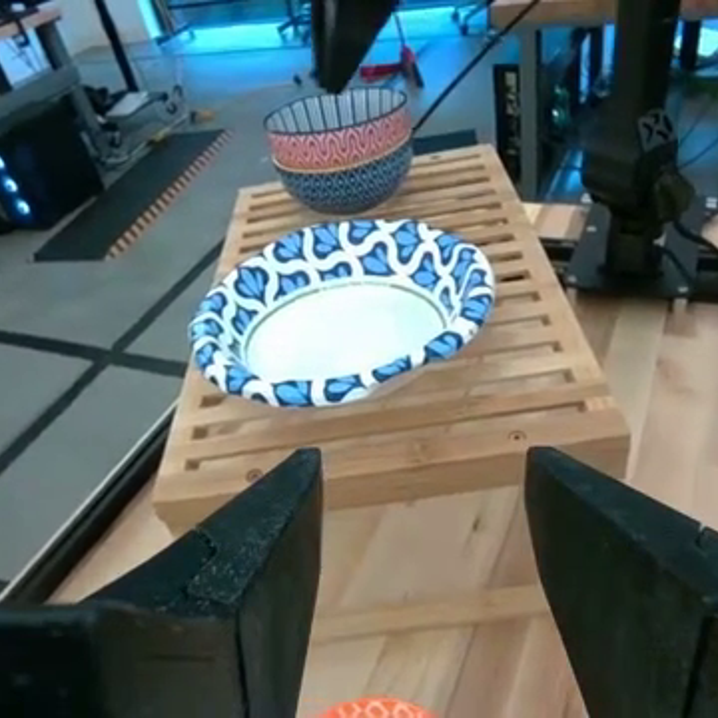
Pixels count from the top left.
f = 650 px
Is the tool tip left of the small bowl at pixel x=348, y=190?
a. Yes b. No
b
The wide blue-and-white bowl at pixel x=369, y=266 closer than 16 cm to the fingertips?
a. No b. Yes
a
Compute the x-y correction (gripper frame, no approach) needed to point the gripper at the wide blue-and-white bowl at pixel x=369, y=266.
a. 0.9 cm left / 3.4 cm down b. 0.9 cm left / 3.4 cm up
a
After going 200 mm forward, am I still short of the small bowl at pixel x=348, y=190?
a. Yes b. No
a
